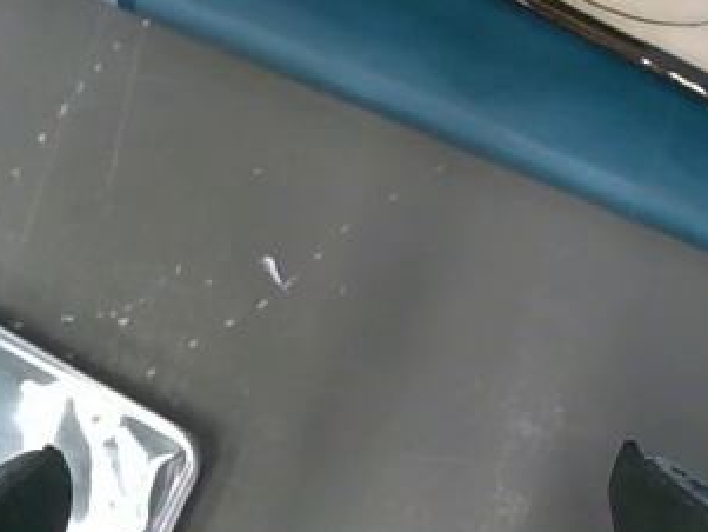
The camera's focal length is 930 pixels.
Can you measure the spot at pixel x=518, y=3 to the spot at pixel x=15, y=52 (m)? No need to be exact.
~0.16 meters
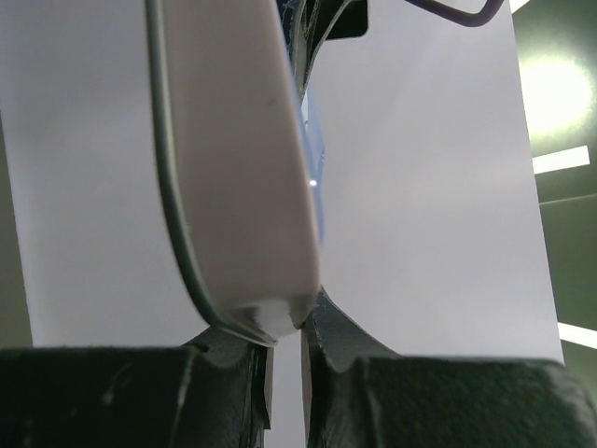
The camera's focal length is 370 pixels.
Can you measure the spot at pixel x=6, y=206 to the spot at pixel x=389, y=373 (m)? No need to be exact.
~0.62 meters
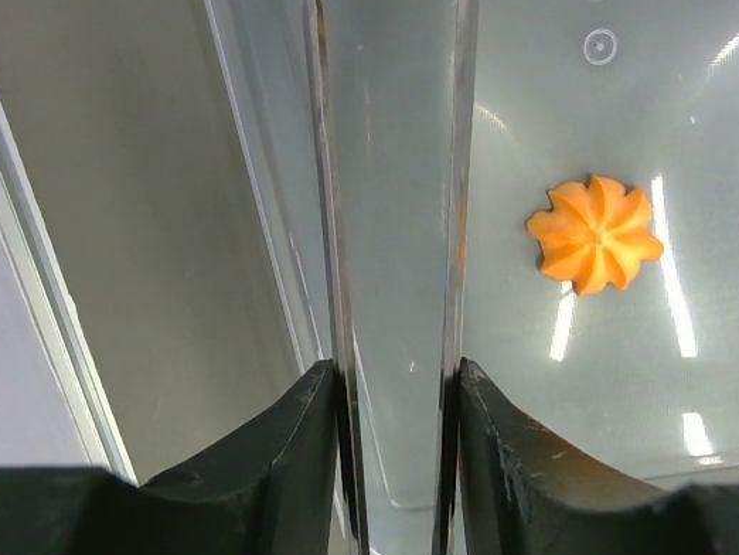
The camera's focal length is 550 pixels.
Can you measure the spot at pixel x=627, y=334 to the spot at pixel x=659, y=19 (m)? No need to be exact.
~0.11 meters
